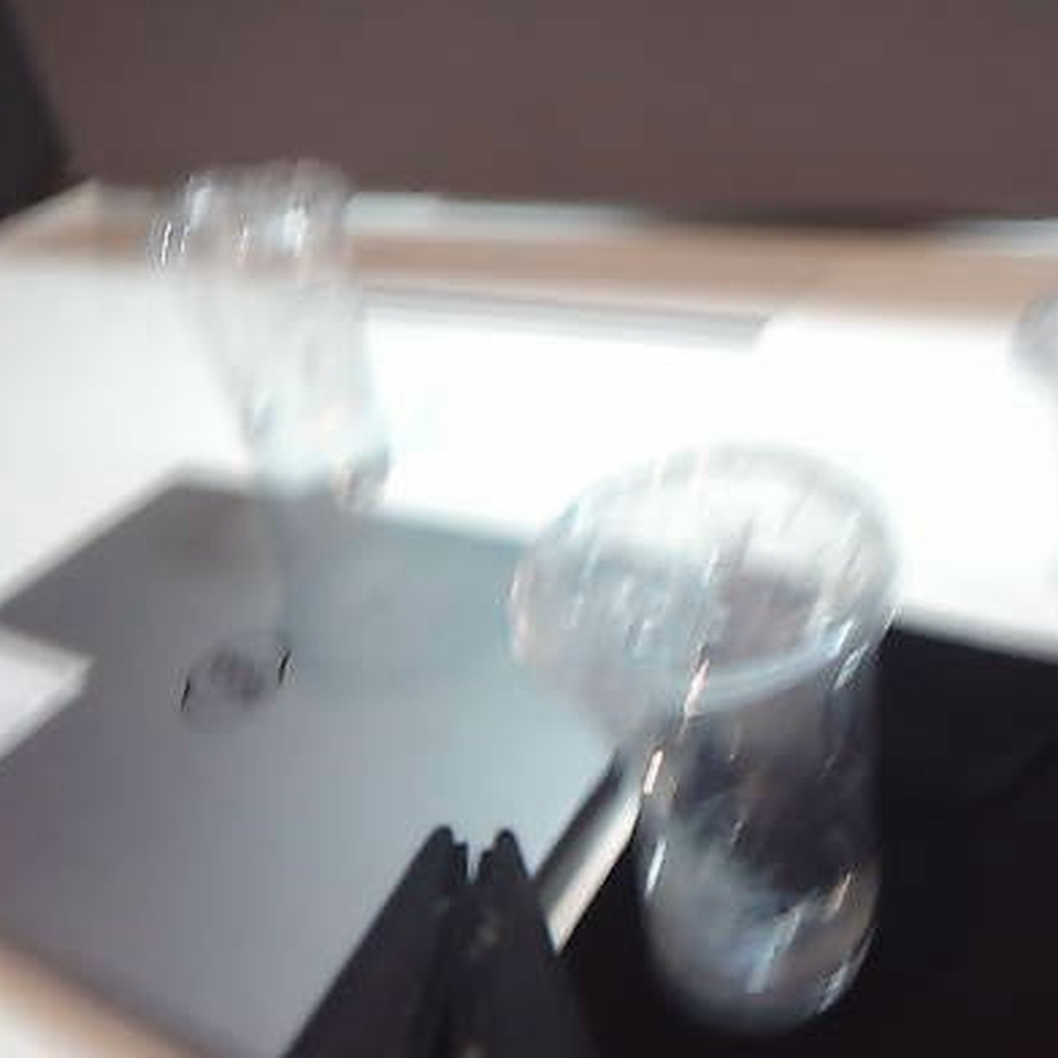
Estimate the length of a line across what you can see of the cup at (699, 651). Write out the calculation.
Actual span ≈ 14.7 cm
Edges: (682, 1002), (709, 451)
Span in the image = √((709 − 682)² + (1002 − 451)²) = 552 px
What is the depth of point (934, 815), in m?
0.366
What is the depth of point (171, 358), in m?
0.828
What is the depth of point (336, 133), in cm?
96.5
